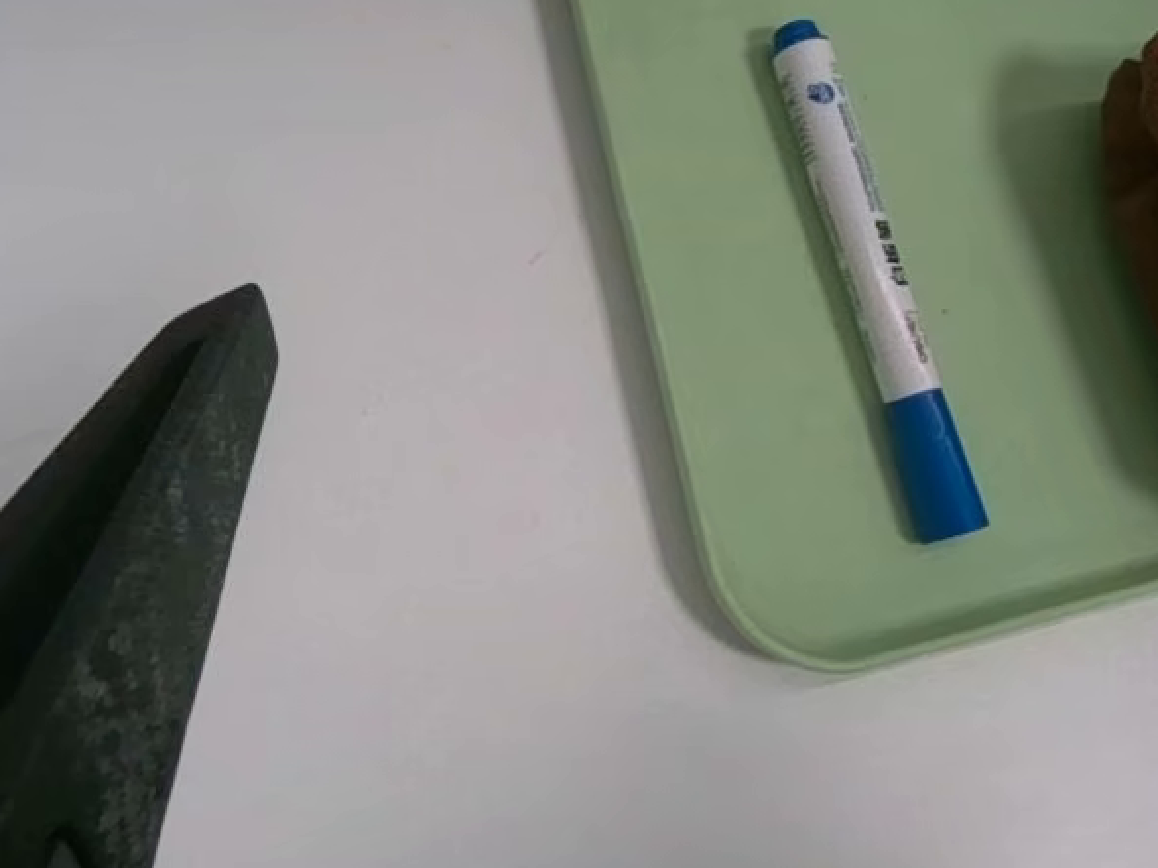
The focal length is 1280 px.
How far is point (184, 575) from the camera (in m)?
0.100
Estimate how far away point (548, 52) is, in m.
0.341
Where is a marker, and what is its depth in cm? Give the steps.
Location: (873, 245)
Edges: (783, 25), (954, 539)
Span in the image = sqrt((954 - 783)^2 + (539 - 25)^2) = 542 px
Real span: about 14.3 cm
Depth = focal length * real span / span in the image = 1280 * 14.3 / 542 = 33.8 cm
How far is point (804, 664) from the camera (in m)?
0.306
